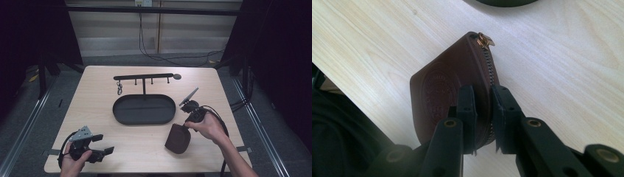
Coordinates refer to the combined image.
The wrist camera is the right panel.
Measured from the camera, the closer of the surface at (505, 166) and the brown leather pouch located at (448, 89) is the brown leather pouch located at (448, 89).
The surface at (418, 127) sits 7 inches from the camera.
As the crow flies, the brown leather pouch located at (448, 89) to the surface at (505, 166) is 5 inches.
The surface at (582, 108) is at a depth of 6 inches.
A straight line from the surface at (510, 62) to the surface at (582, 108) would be 3 inches long.
